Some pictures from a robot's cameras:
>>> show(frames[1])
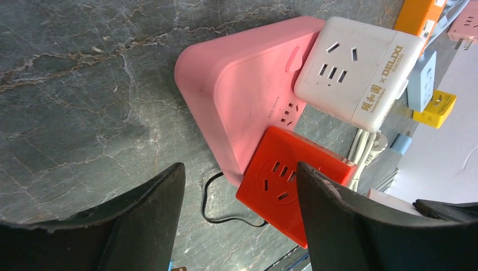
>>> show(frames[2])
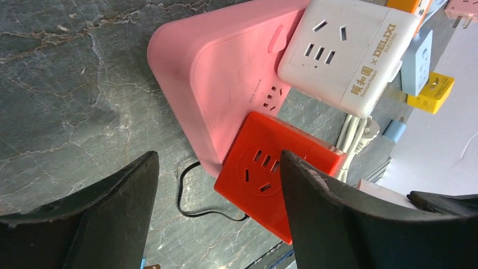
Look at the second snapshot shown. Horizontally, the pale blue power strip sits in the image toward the right.
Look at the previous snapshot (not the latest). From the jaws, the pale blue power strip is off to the right as seen in the photo.
